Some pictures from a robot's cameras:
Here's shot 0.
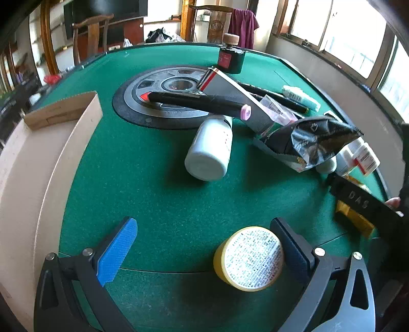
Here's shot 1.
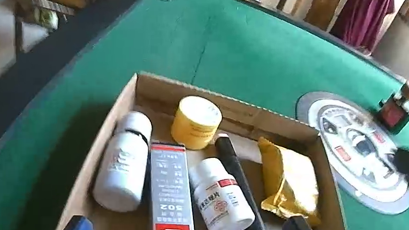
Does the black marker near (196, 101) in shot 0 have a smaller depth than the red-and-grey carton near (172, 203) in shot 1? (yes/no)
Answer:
yes
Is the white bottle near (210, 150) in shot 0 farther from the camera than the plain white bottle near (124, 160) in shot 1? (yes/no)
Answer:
no
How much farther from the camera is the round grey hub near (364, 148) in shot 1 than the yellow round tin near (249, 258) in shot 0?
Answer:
30.3 cm
